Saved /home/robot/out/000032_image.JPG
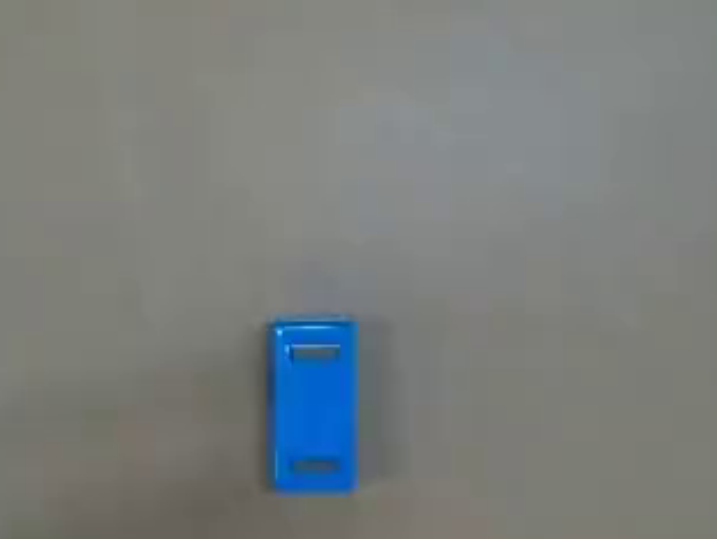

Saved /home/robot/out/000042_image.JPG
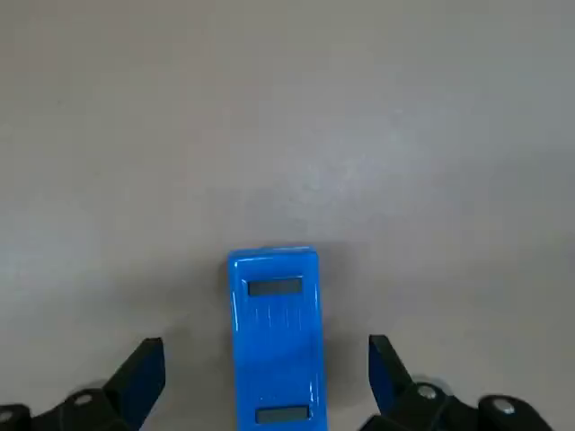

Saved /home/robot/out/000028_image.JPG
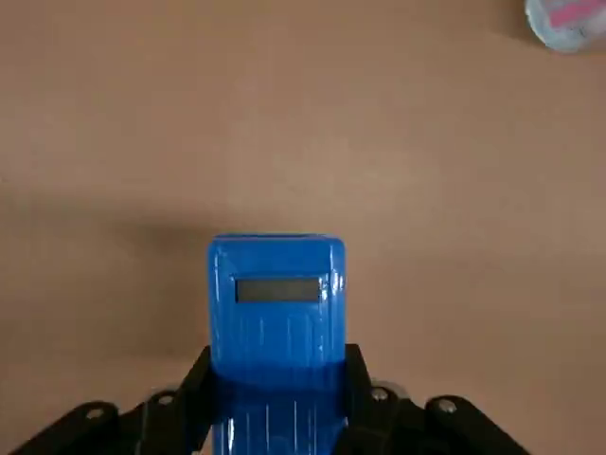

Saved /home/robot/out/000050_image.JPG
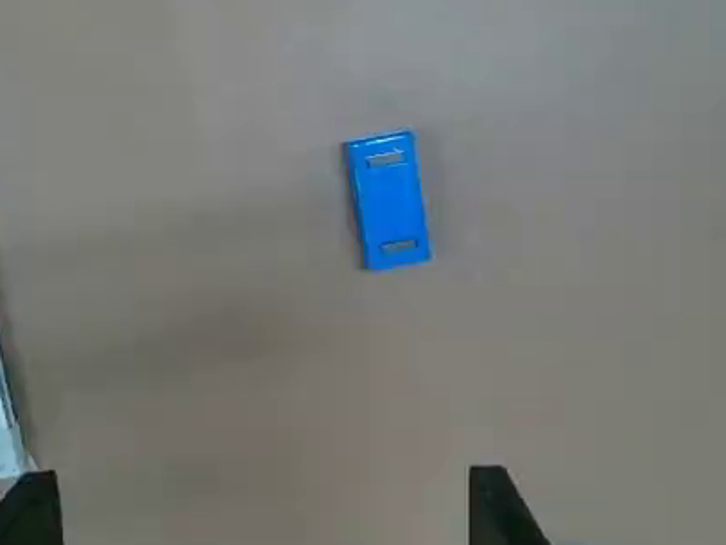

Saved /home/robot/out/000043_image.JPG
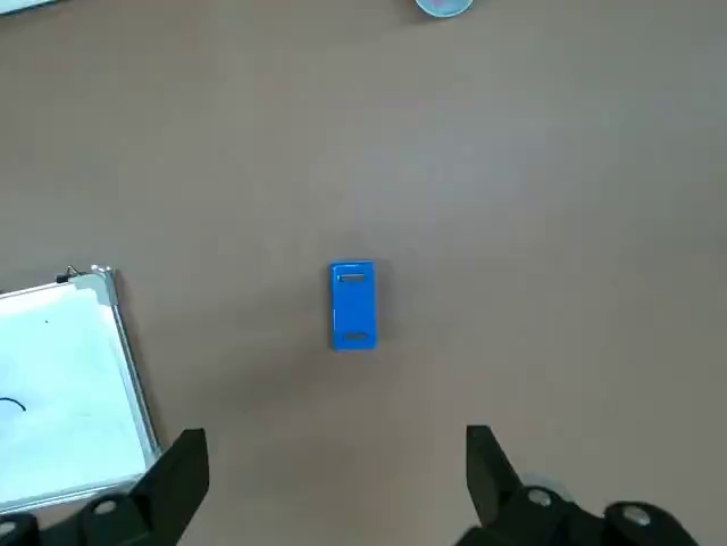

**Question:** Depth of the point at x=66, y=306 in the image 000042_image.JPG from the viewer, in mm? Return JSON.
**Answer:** {"estimate_mm": 228}

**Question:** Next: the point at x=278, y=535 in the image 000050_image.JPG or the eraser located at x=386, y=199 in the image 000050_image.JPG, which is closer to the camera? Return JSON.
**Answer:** {"estimate": "eraser located at x=386, y=199 in the image 000050_image.JPG"}

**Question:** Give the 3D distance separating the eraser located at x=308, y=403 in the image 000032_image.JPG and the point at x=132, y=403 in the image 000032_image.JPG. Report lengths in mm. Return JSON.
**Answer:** {"estimate_mm": 122}

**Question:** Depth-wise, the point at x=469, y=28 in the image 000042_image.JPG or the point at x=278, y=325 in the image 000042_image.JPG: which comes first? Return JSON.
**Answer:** {"estimate": "point at x=278, y=325 in the image 000042_image.JPG"}

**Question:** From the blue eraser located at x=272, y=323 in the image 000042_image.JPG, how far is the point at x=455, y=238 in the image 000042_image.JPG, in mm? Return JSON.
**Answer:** {"estimate_mm": 131}

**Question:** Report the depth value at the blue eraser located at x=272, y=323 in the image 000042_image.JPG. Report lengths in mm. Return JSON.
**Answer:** {"estimate_mm": 193}

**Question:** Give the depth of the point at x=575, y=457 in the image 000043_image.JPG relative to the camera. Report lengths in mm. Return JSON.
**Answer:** {"estimate_mm": 591}

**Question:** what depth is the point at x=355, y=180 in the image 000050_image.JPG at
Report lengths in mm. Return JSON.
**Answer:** {"estimate_mm": 563}

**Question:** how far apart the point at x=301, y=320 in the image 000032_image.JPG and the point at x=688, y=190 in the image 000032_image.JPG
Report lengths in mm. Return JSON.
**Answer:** {"estimate_mm": 263}

